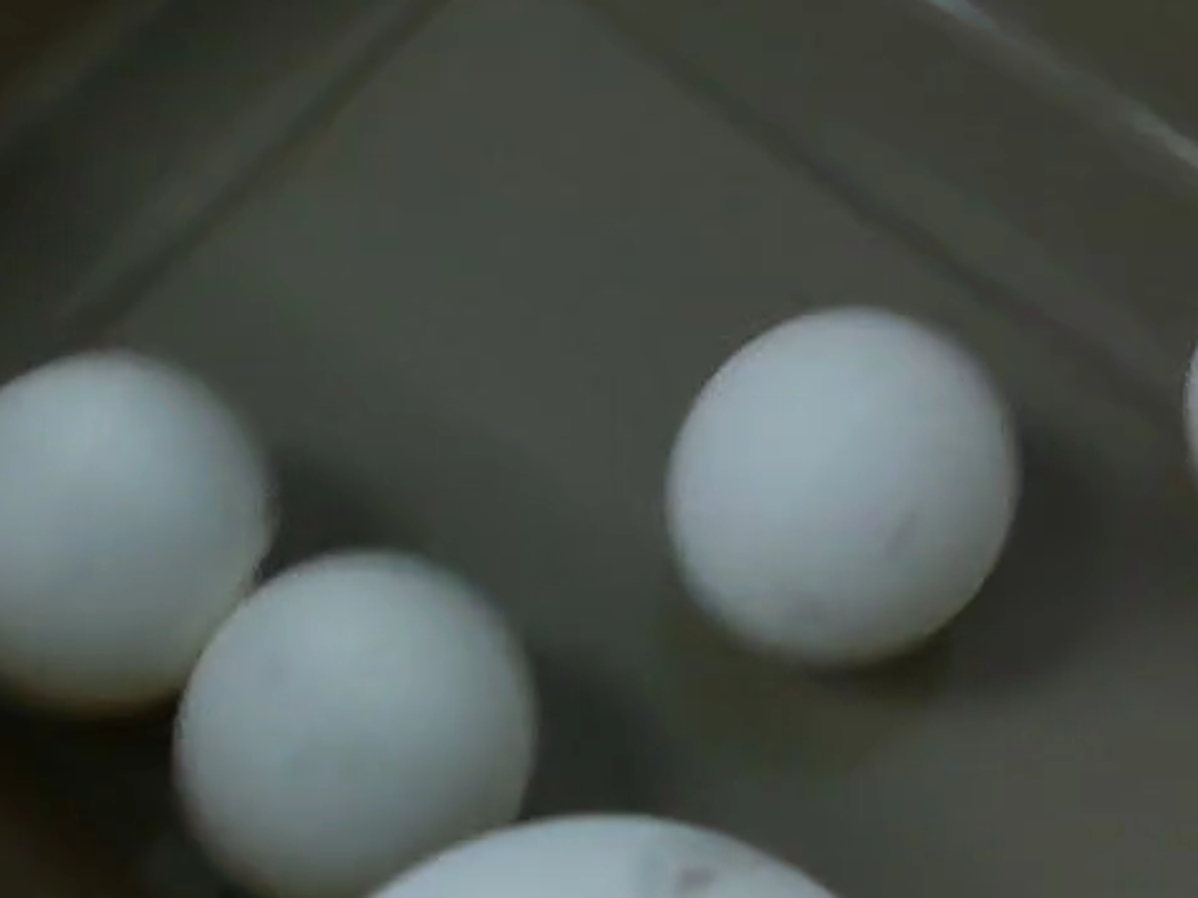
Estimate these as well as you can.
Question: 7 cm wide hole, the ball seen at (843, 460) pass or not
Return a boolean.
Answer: true

